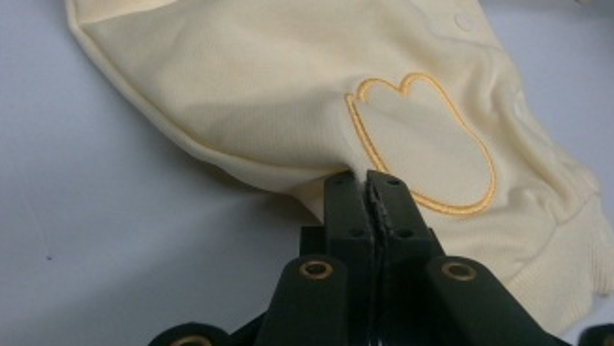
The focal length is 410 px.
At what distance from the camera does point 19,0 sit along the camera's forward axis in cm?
14.4

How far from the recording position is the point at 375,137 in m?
0.132

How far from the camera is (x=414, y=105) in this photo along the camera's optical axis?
0.542ft

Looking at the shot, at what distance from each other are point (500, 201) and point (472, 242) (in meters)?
0.033

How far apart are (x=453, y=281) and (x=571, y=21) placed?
0.875 ft

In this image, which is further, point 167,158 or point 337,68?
point 337,68

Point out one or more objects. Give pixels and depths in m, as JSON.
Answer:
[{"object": "yellow cloth", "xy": [285, 68], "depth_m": 0.140}]

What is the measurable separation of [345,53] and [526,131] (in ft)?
0.287

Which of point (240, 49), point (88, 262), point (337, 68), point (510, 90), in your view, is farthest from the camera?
point (510, 90)

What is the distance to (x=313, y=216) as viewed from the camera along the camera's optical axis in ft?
0.403

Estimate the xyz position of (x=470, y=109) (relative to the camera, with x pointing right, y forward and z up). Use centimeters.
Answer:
(7.3, 17.8, 2.8)

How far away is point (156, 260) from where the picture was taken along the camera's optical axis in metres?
0.115

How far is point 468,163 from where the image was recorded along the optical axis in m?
0.158

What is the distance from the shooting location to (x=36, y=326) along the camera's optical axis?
0.101 m

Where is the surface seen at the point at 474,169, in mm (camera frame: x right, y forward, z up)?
(66, 158, 1)

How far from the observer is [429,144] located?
0.151 m

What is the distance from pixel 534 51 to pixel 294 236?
18.9 cm
